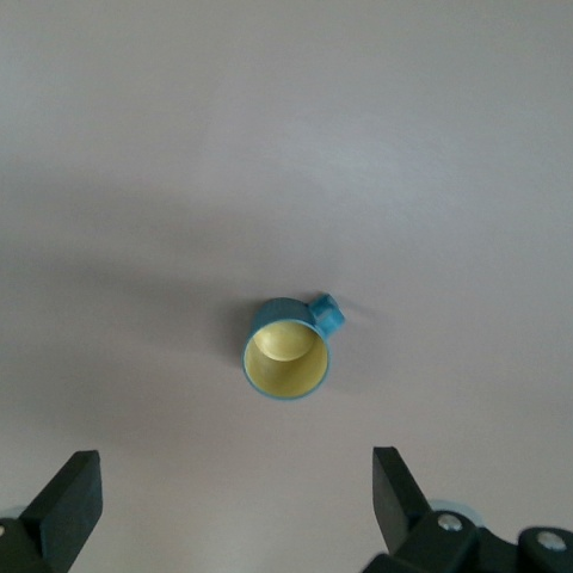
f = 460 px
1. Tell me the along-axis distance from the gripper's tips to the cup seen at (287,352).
The approach-axis offset between the TCP and the cup seen at (287,352) is 13.7in.
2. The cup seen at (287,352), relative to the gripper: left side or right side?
To center on the cup seen at (287,352), the arm must translate right.
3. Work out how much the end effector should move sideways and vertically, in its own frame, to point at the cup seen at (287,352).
The in-plane displacement from the gripper axis to the cup seen at (287,352) amounts to 1.4in to the right and 2.1in down.
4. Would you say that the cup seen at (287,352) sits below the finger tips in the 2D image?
No.
